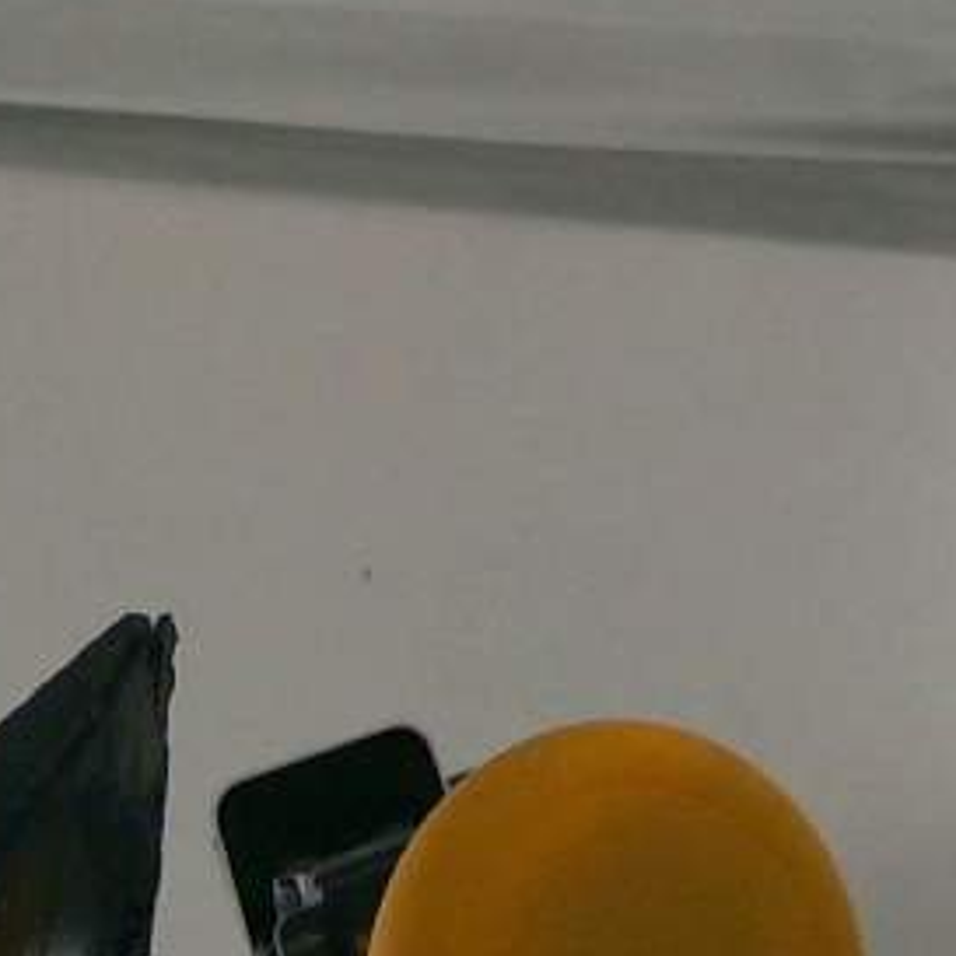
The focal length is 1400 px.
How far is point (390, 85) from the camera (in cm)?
87.5
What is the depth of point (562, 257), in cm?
91.5
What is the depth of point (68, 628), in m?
0.840
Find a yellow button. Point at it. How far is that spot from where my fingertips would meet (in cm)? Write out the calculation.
Where the fingertips would meet: pixel (679, 620), depth ≈ 10.0 cm
Yellow button: pixel (618, 947), depth ≈ 9.2 cm
Ahead = object depth − fingertip depth = 9.2 − 10.0 = -0.8 cm
Right of the fingertips ≈ -0.5 cm
Down from the fingertips ≈ 2.0 cm
Distance = √(ahead² + right² + down²) = √((-0.8)² + (-0.5)² + 2.0²) = 2.2 cm
